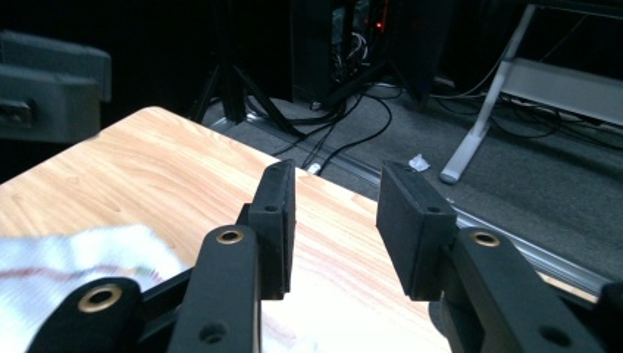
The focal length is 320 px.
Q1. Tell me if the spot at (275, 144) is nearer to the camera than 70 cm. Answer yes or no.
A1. no

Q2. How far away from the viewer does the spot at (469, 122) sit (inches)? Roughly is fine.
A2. 63 in

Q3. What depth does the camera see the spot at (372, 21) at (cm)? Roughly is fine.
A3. 170 cm

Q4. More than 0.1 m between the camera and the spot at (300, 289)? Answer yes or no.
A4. yes

